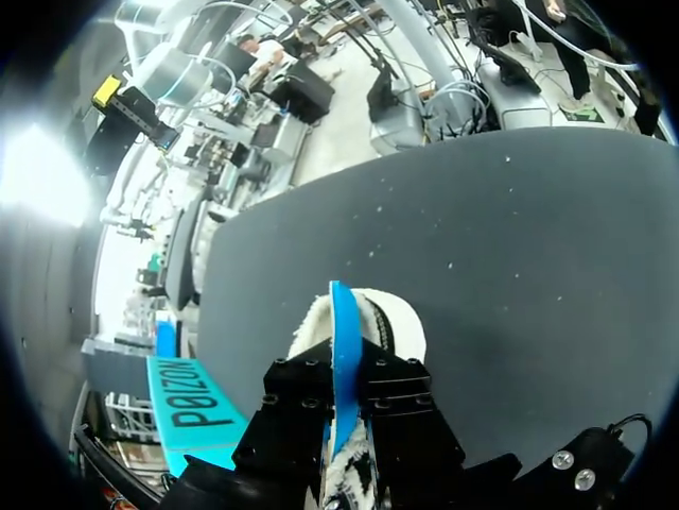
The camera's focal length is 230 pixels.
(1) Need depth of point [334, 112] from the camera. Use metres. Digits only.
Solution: 1.665
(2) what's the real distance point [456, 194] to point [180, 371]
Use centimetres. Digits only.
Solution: 60.4
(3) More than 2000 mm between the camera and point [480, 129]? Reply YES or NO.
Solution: NO.
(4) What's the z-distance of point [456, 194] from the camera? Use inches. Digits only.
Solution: 6.2
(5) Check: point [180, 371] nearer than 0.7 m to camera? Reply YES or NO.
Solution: YES.
